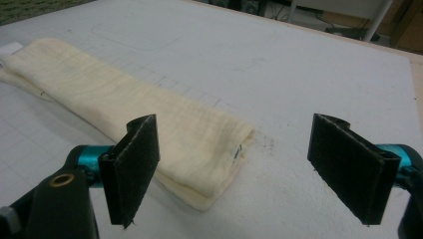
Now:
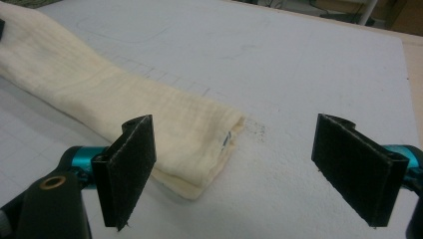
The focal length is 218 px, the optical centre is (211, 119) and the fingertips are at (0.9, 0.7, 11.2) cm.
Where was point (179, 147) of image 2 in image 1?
[191, 157]
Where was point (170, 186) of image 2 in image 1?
[180, 196]
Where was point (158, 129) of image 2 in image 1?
[170, 138]
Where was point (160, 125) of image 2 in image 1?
[172, 135]
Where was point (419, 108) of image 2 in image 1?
out of view
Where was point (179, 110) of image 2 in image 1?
[190, 119]
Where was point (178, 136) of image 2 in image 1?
[189, 146]
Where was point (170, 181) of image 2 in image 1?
[180, 191]
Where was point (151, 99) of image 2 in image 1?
[163, 107]
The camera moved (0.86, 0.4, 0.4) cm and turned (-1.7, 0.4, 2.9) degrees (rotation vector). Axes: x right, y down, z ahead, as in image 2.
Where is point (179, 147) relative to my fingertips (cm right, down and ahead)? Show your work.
Match in image 1: (191, 157)
Lens distortion: small
Without the rotation = (191, 157) rotated by (1.7, -0.4, -2.9) degrees = (191, 151)
Disparity in x = 191 - 179 = 12 px
Pixels from centre = 191 - 211 = -20 px
Depth = (focal length · move right - pixels from centre · move ahead) / disparity = (218 · 0.86 - (-20) · 0.4) / 12 = (187.48 - (-8)) / 12 = 195.48 / 12 = 16.3 cm
Right of the camera = (x - centre x) · depth / focal length = (179 - 211) · 16.3 / 218 = -2.4 cm
Down from the camera = (y - centre y) · depth / focal length = (147 - 119) · 16.3 / 218 = 2.1 cm
Offset = (right, down, depth) - fingertips = (-2.4, 2.1, 16.3) - (0.9, 0.7, 11.2) = (-3.3, 1.4, 5.1) cm
Would the fingertips close on that exact spot? no
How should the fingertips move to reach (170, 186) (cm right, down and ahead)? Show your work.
Match in image 1: (180, 196)
Lens distortion: small
Without the rotation = (180, 196) rotated by (1.7, -0.4, -2.9) degrees = (183, 190)
Disparity in x = 183 - 170 = 13 px
Pixels from centre = 183 - 211 = -28 px
Depth = (focal length · move right - pixels from centre · move ahead) / disparity = (218 · 0.86 - (-28) · 0.4) / 13 = (187.48 - (-11.2)) / 13 = 198.68 / 13 = 15.3 cm
Right of the camera = (x - centre x) · depth / focal length = (170 - 211) · 15.3 / 218 = -2.9 cm
Down from the camera = (y - centre y) · depth / focal length = (186 - 119) · 15.3 / 218 = 4.7 cm
Offset = (right, down, depth) - fingertips = (-2.9, 4.7, 15.3) - (0.9, 0.7, 11.2) = (-3.8, 4.0, 4.1) cm
Would the fingertips close on that exact spot? no
